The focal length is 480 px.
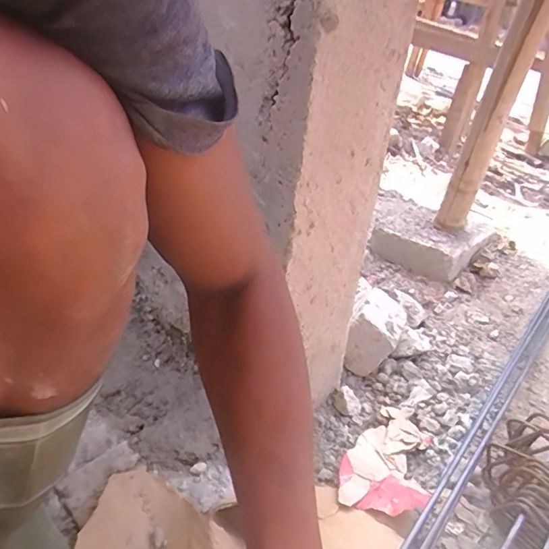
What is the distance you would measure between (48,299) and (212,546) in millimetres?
366

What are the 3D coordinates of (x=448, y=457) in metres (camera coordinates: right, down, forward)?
(0.219, 0.230, 0.608)

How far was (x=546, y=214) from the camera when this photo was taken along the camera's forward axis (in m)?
1.200

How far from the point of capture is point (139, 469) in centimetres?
53.0

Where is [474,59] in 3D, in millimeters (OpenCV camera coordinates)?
(548, -589, 1324)

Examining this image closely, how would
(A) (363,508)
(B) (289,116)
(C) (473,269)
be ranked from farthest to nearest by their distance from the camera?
(C) (473,269), (A) (363,508), (B) (289,116)

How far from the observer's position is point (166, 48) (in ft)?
0.627

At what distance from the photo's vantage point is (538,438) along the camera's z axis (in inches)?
20.77

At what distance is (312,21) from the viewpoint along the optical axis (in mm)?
347

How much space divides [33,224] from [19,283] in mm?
23

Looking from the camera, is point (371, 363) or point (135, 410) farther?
point (371, 363)

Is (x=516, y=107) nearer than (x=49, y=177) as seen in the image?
No

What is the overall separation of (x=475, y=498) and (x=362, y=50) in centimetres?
50.1

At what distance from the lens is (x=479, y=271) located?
896mm

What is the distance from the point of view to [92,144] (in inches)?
6.81

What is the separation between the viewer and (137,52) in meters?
0.185

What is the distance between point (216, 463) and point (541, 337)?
518mm

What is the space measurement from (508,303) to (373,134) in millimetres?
513

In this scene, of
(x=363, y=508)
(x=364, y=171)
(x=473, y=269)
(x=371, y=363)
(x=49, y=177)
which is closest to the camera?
(x=49, y=177)

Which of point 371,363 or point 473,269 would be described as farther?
point 473,269

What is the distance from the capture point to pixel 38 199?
6.23 inches

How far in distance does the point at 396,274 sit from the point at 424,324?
0.148 m

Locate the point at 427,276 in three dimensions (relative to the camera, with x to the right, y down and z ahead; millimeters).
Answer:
(283, 4, 890)
